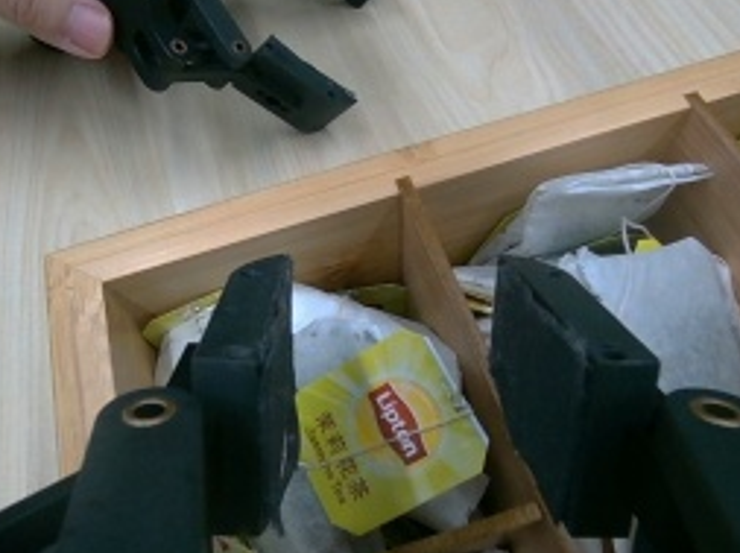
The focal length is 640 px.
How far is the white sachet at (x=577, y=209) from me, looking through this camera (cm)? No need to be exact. 14 centimetres
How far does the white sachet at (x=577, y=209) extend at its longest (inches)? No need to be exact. 2 inches
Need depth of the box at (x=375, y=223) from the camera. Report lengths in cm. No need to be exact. 14 centimetres
